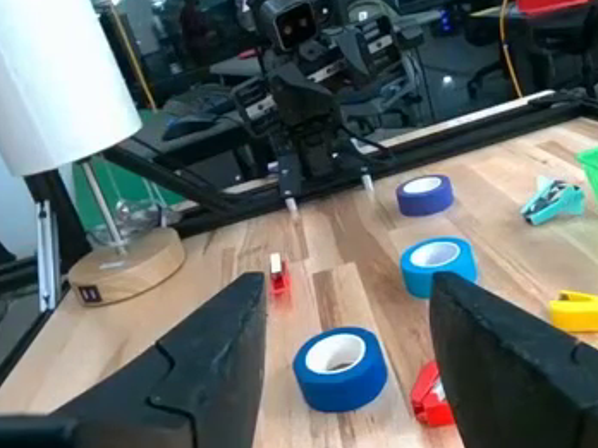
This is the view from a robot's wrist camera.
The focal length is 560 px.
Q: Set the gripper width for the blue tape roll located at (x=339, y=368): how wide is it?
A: approx. 59 millimetres
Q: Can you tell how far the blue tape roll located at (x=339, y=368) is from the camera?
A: approx. 387 millimetres
